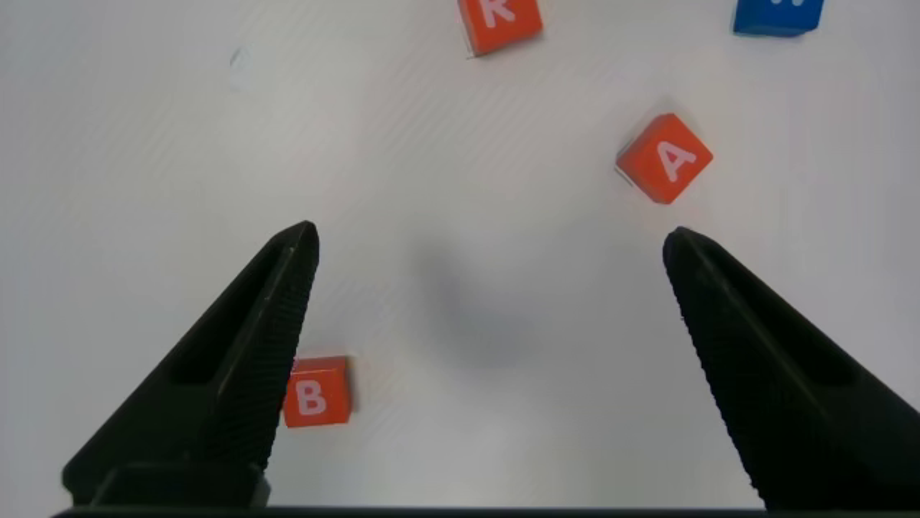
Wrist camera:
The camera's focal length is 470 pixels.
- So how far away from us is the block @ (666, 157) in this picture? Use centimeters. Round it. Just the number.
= 21
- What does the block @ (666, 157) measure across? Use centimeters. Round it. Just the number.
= 3
